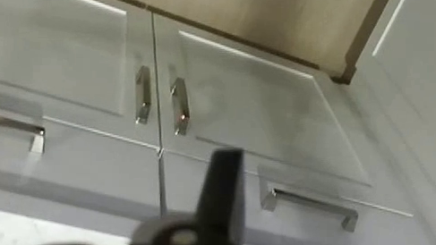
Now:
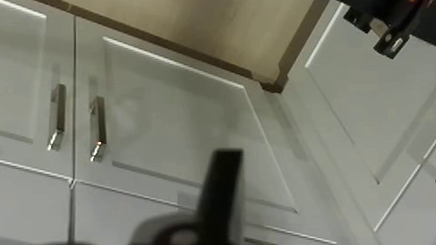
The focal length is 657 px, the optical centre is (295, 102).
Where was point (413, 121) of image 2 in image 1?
out of view
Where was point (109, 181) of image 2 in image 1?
[194, 152]
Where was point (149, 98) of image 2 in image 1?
[225, 84]
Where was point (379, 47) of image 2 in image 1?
out of view
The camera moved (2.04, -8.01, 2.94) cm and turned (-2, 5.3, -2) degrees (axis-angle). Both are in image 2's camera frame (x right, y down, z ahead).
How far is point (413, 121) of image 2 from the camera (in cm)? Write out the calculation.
Same point in image 1: out of view, so can't triangulate
Depth by eye ≈ 109.7 cm
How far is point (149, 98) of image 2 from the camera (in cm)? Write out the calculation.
Same point in image 1: (225, 84)
Lens distortion: small
Corrected for the turn = (225, 84) rotated by (2, -5.3, 2) degrees = (164, 57)
Parallax in y = 57 - 98 = -41 px
Pixels from centre = 57 - 102 = -45 px
Depth = (focal length · move down - pixels from centre · move ahead) / parallax = (657 · (-8.01) - (-45) · 2.94) / (-41) = (-5262.57 - (-132.3)) / (-41) = -5130.27 / (-41) = 125.1 cm
